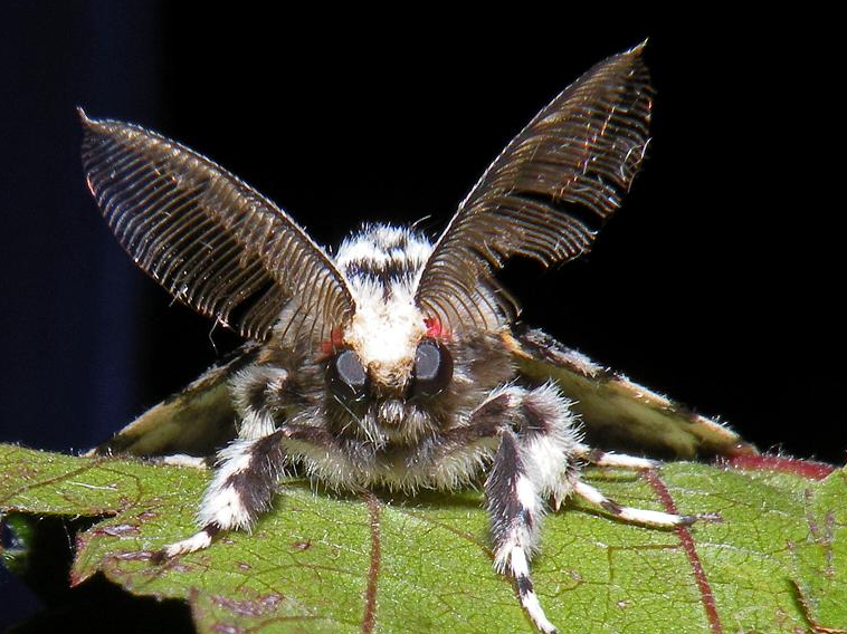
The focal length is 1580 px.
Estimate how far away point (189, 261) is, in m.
0.044
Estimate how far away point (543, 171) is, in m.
0.043
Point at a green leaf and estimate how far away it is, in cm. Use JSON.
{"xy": [437, 579], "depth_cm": 4.0}
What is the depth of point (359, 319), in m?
0.045
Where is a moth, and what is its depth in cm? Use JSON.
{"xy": [397, 332], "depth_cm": 4.5}
